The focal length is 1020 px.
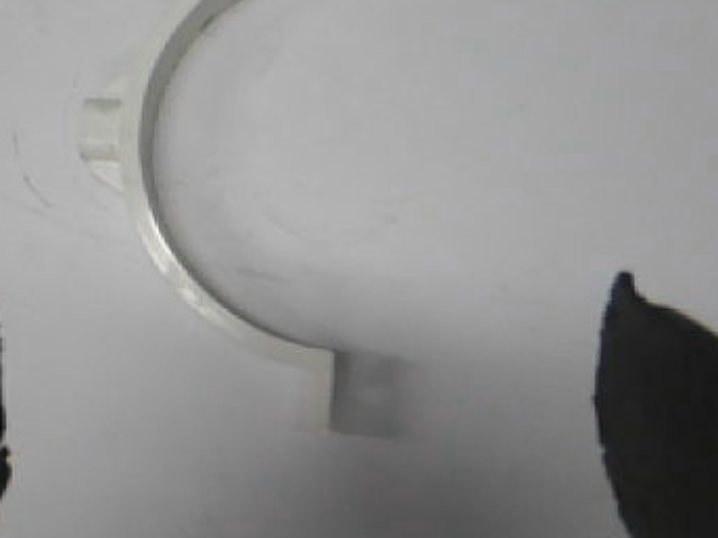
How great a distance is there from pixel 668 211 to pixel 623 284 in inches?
6.94

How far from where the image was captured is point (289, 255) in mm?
289

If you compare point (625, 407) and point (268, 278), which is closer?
point (625, 407)

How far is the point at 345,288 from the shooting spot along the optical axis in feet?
0.947

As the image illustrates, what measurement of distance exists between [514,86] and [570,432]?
9.7cm

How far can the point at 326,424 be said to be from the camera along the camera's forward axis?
0.890 feet

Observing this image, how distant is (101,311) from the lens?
0.285 m

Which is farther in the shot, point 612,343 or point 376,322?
point 376,322

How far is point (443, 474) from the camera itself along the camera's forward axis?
285 millimetres

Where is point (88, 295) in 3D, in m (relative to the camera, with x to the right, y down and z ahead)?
(-0.076, 0.007, 0.286)

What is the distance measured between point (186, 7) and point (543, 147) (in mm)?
110

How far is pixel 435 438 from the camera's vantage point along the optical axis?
286 mm

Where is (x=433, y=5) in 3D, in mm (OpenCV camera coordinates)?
(22, -78, 299)

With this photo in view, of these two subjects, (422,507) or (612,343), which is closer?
(612,343)

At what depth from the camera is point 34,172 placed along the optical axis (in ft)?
0.947

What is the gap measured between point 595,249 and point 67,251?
0.486 feet

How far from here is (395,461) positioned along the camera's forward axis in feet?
0.934

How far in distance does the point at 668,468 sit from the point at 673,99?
21.2 centimetres

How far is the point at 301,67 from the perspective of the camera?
295 millimetres

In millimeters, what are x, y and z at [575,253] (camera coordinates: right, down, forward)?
(60, -5, 292)

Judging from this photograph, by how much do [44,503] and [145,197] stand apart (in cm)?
8.6
